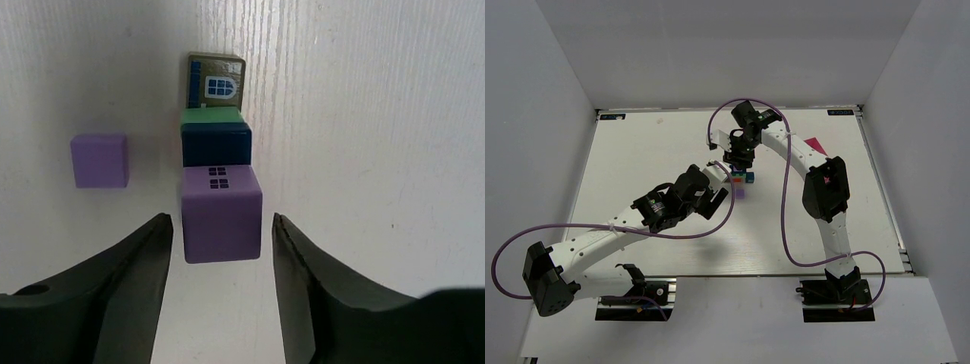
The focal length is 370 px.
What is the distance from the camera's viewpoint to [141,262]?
3.99 inches

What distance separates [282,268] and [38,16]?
183mm

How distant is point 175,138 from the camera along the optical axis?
23.1 cm

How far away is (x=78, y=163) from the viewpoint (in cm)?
21.5

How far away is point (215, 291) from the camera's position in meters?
0.282

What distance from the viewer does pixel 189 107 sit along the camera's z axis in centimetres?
19.5

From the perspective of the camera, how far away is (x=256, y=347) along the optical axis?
31.1cm

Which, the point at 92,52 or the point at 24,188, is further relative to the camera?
the point at 24,188

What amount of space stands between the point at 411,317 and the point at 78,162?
0.210 m

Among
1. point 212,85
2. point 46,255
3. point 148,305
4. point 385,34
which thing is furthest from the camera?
point 46,255

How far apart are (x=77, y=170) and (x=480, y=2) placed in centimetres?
25.8

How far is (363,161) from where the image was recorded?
0.831 ft

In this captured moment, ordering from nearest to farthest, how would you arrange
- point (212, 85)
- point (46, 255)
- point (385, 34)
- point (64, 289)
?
point (64, 289) < point (212, 85) < point (385, 34) < point (46, 255)

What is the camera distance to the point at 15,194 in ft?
0.759

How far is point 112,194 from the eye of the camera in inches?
9.44

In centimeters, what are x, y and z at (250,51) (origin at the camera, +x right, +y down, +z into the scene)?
(0.4, -7.6, 21.5)

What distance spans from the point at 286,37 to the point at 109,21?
0.326 feet

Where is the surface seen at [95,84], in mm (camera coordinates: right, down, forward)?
(-85, -56, 212)

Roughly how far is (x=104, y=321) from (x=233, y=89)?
14.4 cm

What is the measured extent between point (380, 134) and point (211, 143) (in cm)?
13.7

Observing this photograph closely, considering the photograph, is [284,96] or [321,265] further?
[284,96]

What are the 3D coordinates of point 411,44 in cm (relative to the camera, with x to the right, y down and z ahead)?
(10.3, -8.3, 22.5)

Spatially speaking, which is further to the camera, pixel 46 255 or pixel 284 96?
pixel 46 255
